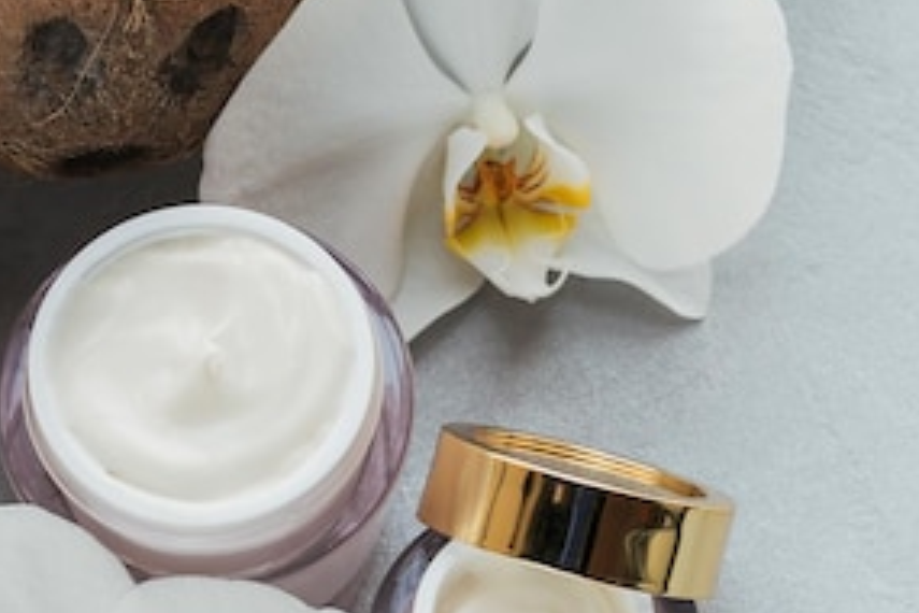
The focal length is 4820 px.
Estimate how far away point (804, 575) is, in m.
0.80
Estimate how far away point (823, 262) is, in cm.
81.9
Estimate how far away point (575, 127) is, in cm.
80.3
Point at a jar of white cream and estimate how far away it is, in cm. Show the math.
Location: (211, 401)
Opposite edges: (20, 317), (395, 479)
Size in the image = √((395 − 20)² + (479 − 317)²) = 408 px
Real size ≈ 6.4 cm
Depth = focal length × real size ÷ size in the image = 4820 × 6.4 ÷ 408 = 75.6 cm
